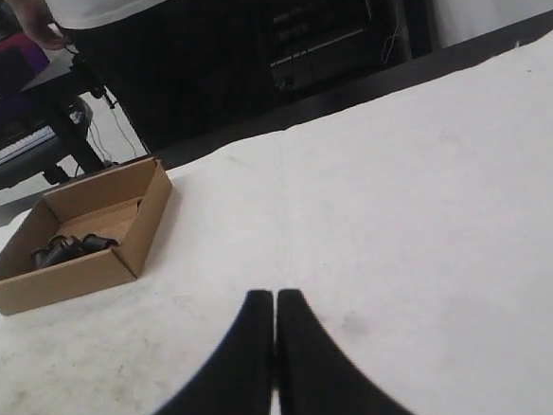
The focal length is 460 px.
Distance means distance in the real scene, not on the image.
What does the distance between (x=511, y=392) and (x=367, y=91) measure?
36.5cm

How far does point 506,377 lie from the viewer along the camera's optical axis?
236 millimetres

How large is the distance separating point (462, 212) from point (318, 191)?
123 millimetres

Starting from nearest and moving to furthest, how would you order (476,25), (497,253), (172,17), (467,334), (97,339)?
(467,334)
(497,253)
(97,339)
(172,17)
(476,25)

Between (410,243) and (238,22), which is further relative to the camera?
(238,22)

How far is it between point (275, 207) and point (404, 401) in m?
0.205

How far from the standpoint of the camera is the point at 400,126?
443mm

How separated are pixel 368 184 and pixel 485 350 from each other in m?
0.172

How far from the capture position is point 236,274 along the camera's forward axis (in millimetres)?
360

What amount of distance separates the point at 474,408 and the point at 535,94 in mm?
297

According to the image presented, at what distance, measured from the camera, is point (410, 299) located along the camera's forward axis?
0.289m

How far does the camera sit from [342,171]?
0.418 metres

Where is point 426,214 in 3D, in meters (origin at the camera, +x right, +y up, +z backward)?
(0.110, -0.005, -0.341)

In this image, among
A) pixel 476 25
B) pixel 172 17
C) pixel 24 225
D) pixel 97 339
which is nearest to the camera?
pixel 97 339

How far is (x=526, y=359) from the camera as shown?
0.240 metres

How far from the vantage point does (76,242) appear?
0.454 m

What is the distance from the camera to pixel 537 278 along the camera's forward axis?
27.2 centimetres

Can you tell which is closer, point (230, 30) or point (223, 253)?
point (223, 253)

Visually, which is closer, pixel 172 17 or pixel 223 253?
pixel 223 253

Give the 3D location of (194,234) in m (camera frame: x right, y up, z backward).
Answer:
(-0.074, -0.024, -0.418)

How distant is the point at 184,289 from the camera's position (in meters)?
0.367

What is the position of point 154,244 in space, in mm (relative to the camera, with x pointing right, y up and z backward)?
(-112, -34, -427)

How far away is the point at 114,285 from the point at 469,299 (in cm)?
28.2
